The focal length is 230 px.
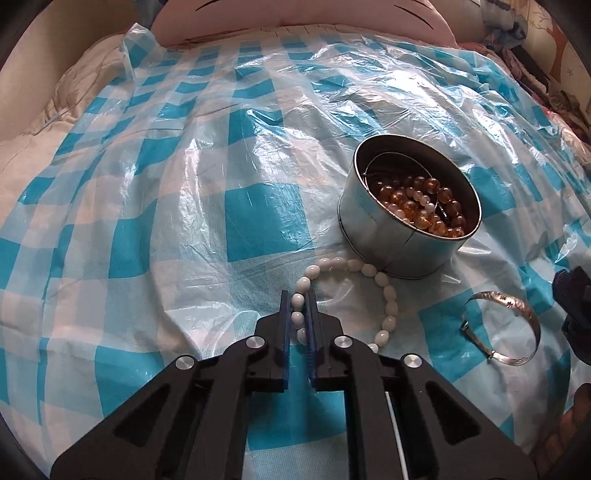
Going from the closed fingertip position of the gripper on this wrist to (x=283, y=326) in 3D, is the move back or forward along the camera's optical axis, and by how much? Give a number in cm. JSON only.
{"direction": "back", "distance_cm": 3.9}

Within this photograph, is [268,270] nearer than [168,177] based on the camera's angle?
Yes

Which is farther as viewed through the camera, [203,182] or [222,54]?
[222,54]

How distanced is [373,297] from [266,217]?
0.281ft

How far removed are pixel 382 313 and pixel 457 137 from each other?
8.90 inches

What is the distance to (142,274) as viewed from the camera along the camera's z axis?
13.5 centimetres

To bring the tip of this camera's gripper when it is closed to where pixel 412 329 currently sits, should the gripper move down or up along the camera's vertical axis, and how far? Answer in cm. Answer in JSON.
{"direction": "down", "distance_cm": 2.0}

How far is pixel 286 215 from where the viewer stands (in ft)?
0.49

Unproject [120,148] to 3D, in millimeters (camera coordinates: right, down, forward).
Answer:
(-203, -108, 193)

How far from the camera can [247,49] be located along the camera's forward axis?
42.0 cm

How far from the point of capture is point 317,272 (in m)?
0.13

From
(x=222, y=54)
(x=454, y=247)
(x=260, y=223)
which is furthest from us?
(x=222, y=54)

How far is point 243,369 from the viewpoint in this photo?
65 millimetres

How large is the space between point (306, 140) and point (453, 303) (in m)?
0.18

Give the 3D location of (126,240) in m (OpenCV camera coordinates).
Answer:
(-0.134, 0.000, 0.148)

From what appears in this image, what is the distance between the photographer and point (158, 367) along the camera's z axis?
0.10 meters

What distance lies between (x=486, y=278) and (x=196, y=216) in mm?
225

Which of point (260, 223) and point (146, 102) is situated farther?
point (146, 102)

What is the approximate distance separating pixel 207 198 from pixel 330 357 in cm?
13.3

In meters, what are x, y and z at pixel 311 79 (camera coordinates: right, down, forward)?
(0.027, -0.243, 0.282)

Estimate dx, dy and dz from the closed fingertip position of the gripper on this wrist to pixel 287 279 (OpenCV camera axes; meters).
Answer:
(-0.003, -0.012, 0.001)

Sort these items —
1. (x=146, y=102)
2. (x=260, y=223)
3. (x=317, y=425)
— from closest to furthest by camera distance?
(x=317, y=425)
(x=260, y=223)
(x=146, y=102)

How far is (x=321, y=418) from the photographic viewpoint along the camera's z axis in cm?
8.8

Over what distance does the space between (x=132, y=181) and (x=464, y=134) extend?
37.1 centimetres

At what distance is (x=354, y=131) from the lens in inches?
8.14

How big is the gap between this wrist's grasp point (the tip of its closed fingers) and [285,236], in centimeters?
4.0

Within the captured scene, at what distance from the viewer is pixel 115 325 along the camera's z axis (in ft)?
0.38
